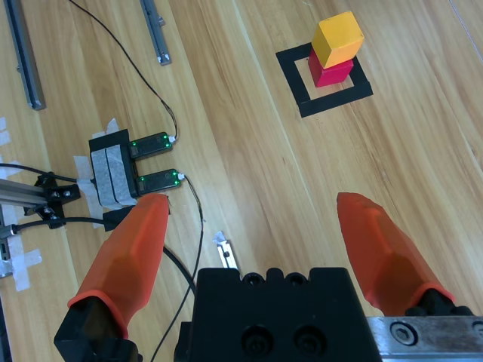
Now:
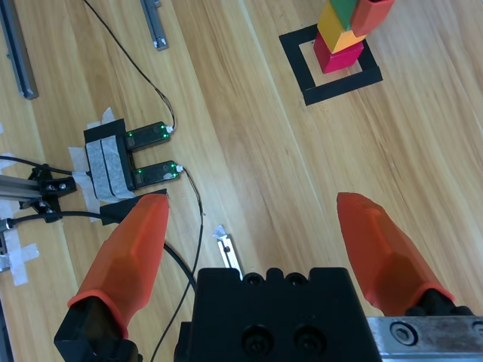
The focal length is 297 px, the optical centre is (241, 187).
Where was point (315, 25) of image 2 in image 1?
[310, 43]
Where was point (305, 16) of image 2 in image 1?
[300, 35]
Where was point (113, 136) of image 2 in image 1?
[117, 146]
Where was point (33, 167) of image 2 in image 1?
[39, 175]
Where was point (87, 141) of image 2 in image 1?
[92, 150]
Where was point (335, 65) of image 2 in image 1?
[327, 79]
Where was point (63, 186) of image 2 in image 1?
[68, 193]
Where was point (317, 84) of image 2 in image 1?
[311, 98]
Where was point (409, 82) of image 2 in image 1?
[398, 96]
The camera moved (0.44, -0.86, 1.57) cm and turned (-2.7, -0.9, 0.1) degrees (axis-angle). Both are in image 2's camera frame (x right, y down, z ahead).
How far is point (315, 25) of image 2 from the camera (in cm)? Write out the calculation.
In image 1: (310, 43)
Lens distortion: small
Corrected for the turn = (310, 43) rotated by (2.7, 0.9, -0.1) degrees = (316, 25)
Parallax in x = 316 - 315 = 1 px, too small to triangulate
Depth by eye ≈ 38.3 cm
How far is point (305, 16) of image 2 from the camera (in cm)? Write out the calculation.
In image 1: (300, 35)
Lens distortion: small
Corrected for the turn = (300, 35) rotated by (2.7, 0.9, -0.1) degrees = (306, 16)
Parallax in x = 306 - 305 = 1 px, too small to triangulate
Depth by eye ≈ 38.5 cm
